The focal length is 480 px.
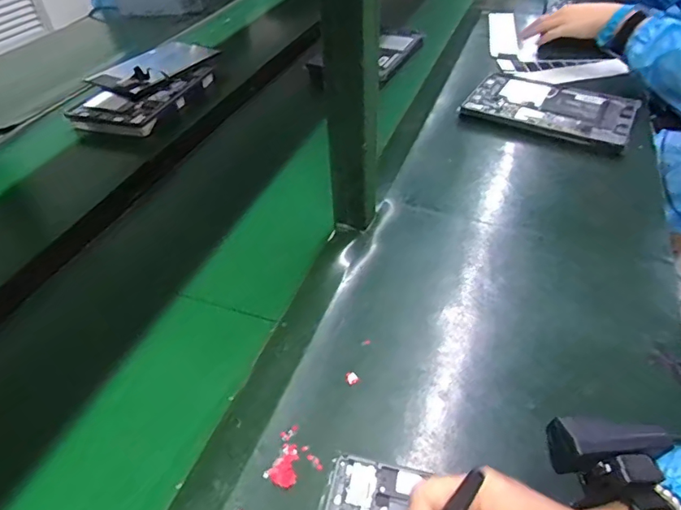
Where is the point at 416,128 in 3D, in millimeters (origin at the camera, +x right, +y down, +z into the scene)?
(124, -206, 788)

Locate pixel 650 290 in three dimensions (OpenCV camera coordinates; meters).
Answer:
(0.342, 0.039, 0.532)

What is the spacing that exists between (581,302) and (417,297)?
0.586 feet

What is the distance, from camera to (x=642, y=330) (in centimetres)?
49.1

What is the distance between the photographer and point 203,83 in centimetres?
94.7

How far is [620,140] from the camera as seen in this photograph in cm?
72.6

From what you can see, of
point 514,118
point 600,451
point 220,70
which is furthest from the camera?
point 220,70

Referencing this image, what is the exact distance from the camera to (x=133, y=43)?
56.88 inches

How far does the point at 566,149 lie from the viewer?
73.0 centimetres

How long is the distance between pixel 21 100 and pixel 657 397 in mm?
1768

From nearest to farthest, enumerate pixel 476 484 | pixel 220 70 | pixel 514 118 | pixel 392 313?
pixel 476 484
pixel 392 313
pixel 514 118
pixel 220 70

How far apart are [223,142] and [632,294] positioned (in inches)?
27.83

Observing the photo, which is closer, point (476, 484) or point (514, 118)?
point (476, 484)

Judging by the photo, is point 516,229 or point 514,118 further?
point 514,118

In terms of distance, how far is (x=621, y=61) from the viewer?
88.3cm

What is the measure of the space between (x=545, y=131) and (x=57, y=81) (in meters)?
1.477

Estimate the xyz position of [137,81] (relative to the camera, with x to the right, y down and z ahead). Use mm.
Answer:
(-382, -327, 910)

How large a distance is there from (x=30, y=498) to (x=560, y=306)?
1.759 feet

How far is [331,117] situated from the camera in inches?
20.43

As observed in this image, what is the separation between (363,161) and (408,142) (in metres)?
0.259

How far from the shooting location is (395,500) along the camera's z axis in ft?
1.115

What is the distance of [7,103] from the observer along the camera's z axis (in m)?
1.477

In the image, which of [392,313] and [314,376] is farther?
[392,313]
